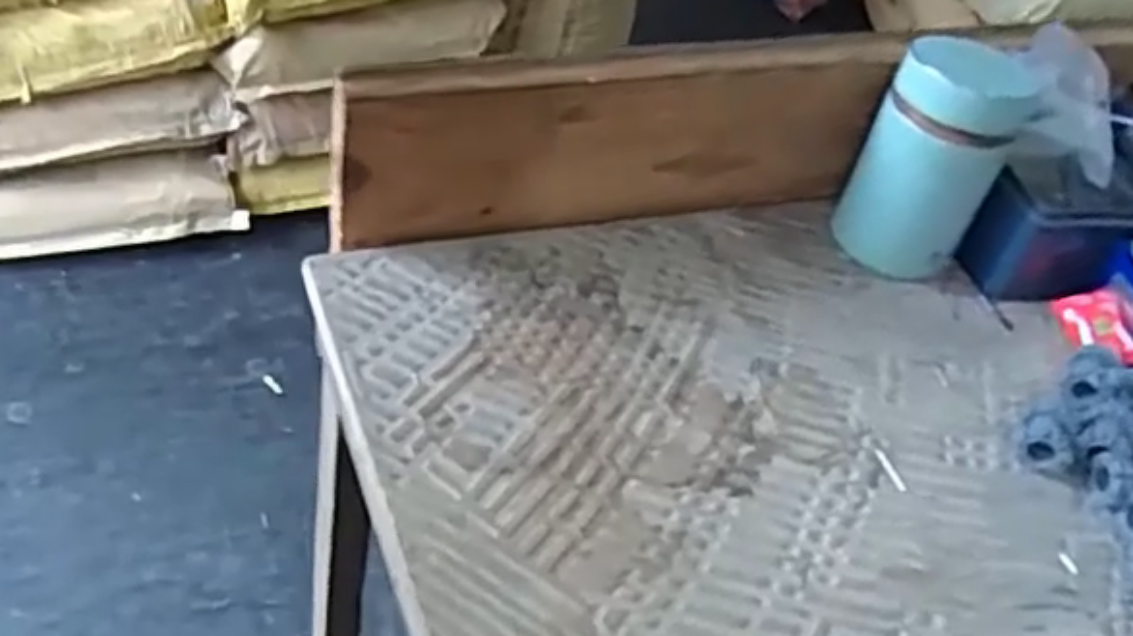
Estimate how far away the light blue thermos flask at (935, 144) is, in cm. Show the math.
Opposite edges: (986, 44), (879, 276)
Real size ≈ 13.4 cm
Size in pixels = sqrt((986 - 879)^2 + (276 - 44)^2) = 255 px
Focal length ≈ 1130 px
Depth = focal length * real size / size in pixels = 1130 * 13.4 / 255 = 59.4 cm
